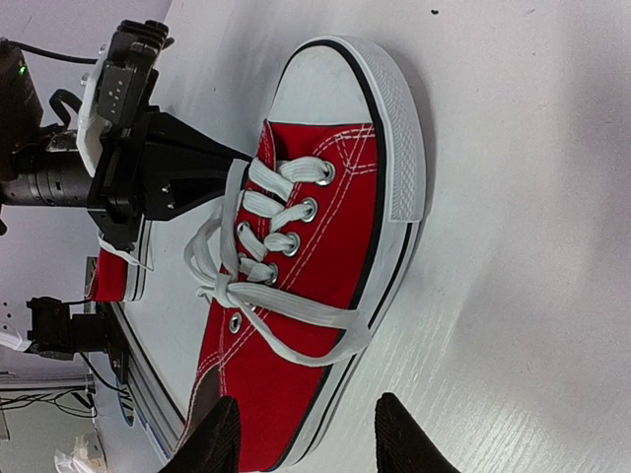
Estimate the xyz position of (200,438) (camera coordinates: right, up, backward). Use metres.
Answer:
(-0.026, -0.048, -0.068)

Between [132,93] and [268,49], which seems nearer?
[132,93]

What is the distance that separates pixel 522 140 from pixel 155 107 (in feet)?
0.77

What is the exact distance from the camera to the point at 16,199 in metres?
0.18

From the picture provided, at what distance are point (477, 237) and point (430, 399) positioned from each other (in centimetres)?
7.5

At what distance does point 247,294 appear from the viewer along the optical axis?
0.14 m

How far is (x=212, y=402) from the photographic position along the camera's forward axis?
0.489 feet

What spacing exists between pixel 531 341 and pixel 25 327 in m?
0.54

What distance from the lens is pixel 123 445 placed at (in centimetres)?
47.5

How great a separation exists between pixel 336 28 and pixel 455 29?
0.09 meters

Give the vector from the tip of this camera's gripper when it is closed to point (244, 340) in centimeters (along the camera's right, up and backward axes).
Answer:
(-3.0, 0.6, -4.8)

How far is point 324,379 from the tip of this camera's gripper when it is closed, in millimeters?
55

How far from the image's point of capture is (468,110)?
13.3cm

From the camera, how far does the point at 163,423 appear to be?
321 mm

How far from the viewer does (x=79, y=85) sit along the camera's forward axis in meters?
0.47

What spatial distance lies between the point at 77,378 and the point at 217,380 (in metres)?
0.71

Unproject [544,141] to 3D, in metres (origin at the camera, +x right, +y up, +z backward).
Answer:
(0.093, 0.038, -0.108)

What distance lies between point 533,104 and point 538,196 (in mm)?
39

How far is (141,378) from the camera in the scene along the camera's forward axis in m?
0.37

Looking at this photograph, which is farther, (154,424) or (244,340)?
(154,424)

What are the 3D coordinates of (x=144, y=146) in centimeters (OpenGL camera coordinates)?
(-9.9, 5.5, -18.5)

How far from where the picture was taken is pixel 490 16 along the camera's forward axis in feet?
0.40

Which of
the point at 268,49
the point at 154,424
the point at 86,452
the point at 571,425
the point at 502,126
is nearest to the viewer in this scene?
the point at 571,425

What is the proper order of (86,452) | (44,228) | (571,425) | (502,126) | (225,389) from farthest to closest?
(86,452) → (44,228) → (225,389) → (502,126) → (571,425)

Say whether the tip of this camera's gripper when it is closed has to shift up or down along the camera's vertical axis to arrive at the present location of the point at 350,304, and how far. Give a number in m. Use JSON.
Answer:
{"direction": "up", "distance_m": 0.024}

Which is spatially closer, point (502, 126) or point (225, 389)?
point (502, 126)

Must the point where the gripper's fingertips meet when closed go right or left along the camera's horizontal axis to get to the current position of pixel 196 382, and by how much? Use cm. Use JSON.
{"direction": "left", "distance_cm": 6.3}
